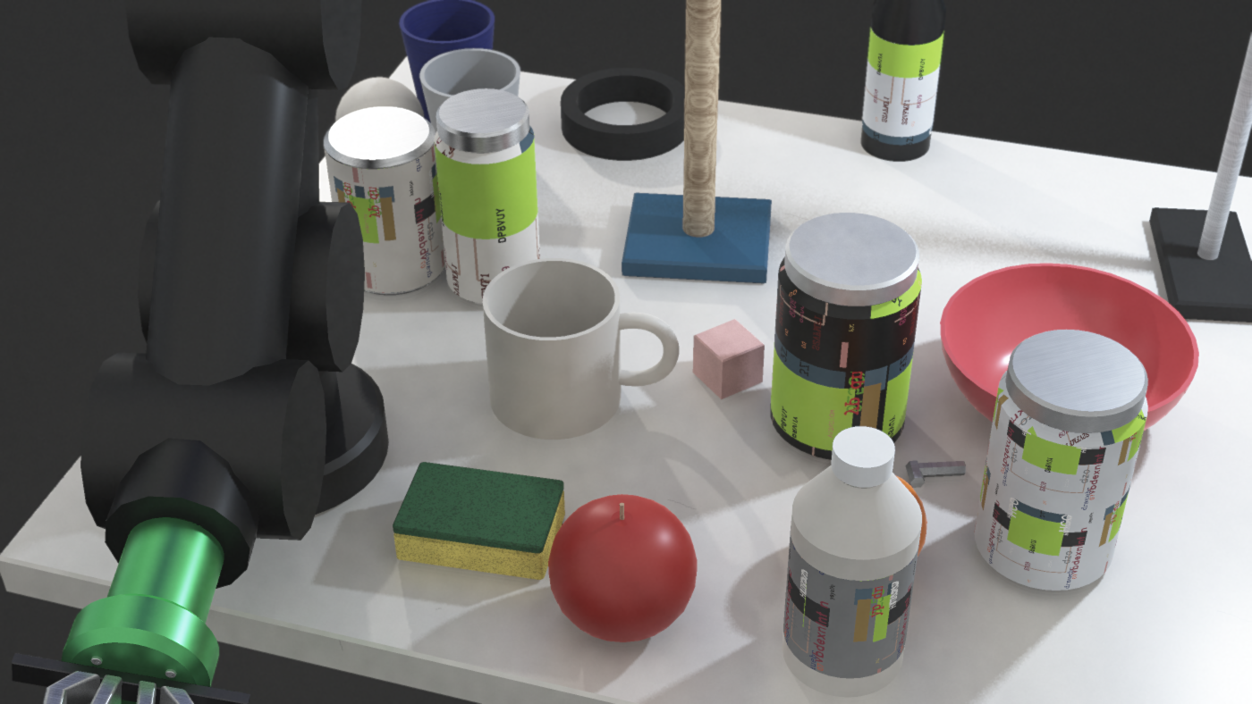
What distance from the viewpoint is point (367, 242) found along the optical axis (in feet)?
3.763

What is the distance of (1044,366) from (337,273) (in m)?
0.385

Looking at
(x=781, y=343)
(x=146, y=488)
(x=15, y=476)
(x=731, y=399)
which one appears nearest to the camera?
(x=146, y=488)

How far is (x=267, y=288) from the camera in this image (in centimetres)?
89.8

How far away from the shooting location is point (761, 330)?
114.4cm

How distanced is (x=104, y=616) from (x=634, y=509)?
0.275 m

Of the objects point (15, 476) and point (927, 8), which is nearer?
point (927, 8)

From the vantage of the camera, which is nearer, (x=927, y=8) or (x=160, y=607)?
(x=160, y=607)

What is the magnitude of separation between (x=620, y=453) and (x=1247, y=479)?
0.377 metres

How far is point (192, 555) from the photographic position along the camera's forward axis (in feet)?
2.733

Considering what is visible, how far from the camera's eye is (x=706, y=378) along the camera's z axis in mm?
1094

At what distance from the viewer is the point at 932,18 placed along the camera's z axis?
1.235 m

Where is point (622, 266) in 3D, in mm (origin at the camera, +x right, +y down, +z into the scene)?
(-2, -59, 1186)

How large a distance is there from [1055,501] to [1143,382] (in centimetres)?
7.8

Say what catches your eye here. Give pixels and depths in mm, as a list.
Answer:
- sponge [479,520]: 965 mm
- mug [565,367]: 1025 mm

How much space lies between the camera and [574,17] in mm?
2904

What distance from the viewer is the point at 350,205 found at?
0.968 metres

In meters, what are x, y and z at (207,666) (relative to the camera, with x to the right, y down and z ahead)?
(-0.195, 0.147, 0.800)
